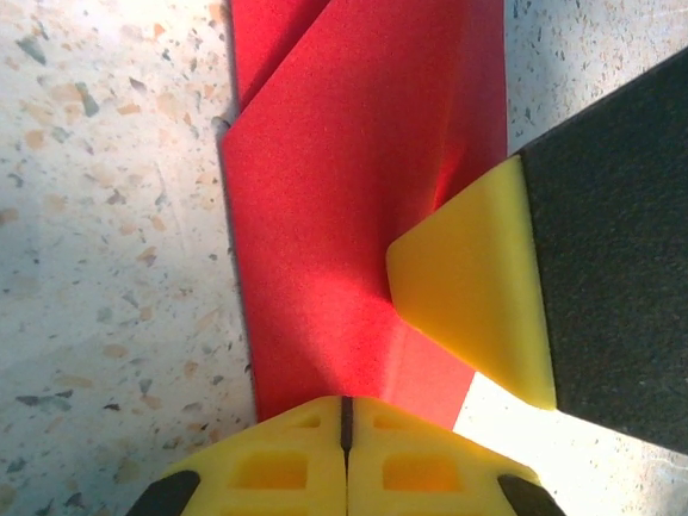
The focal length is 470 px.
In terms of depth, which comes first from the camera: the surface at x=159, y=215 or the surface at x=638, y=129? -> the surface at x=638, y=129
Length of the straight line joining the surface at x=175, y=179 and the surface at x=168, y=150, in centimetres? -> 0.5 cm
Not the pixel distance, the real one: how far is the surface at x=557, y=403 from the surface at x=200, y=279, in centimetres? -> 5.9 cm
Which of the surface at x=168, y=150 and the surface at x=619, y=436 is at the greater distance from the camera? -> the surface at x=619, y=436
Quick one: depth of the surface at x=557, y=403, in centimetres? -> 6.4 cm
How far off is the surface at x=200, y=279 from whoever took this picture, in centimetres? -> 8.1 cm
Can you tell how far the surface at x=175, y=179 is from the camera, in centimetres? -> 7.7 cm
